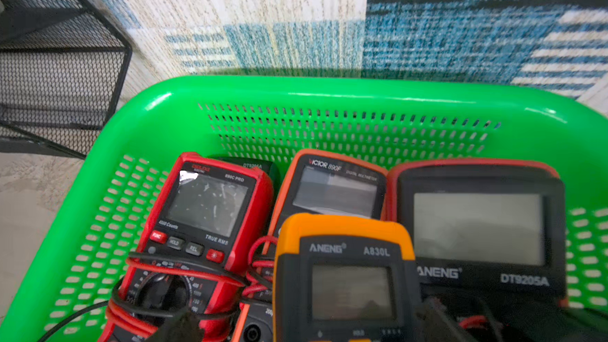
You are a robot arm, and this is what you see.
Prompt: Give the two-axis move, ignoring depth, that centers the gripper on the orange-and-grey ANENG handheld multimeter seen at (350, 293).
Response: Right: 18mm, then up: 2mm.

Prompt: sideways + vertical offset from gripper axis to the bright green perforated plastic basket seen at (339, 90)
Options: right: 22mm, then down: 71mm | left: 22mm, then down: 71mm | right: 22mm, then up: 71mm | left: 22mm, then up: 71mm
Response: right: 22mm, then up: 71mm

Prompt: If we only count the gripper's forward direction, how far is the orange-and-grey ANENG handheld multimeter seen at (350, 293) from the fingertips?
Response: 12mm.

